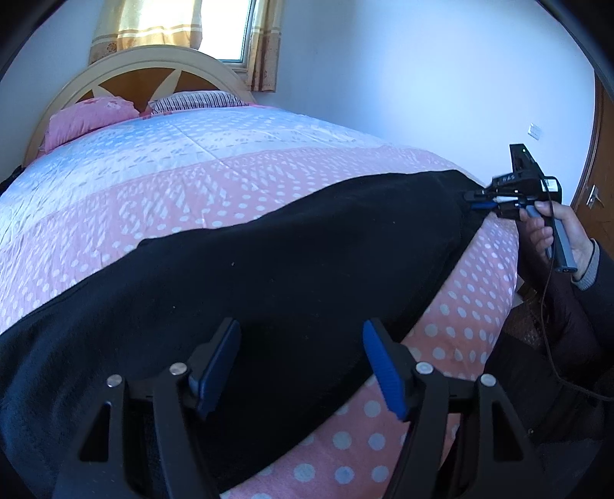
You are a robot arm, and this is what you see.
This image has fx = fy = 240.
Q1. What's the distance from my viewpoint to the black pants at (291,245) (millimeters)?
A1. 160

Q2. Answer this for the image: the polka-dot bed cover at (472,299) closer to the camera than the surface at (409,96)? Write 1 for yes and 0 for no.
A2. 1

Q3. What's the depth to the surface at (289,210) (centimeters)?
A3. 20.7

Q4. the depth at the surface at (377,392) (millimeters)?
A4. 108

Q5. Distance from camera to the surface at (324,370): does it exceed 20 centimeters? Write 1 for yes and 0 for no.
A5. 0

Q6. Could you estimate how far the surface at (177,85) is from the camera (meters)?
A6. 1.121

